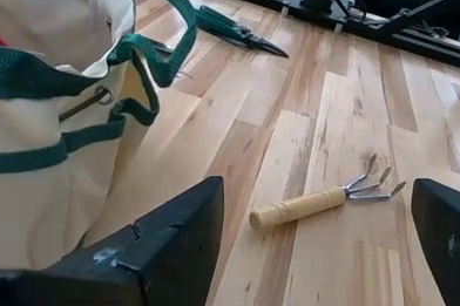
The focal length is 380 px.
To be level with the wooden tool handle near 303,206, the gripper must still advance 7.1in.
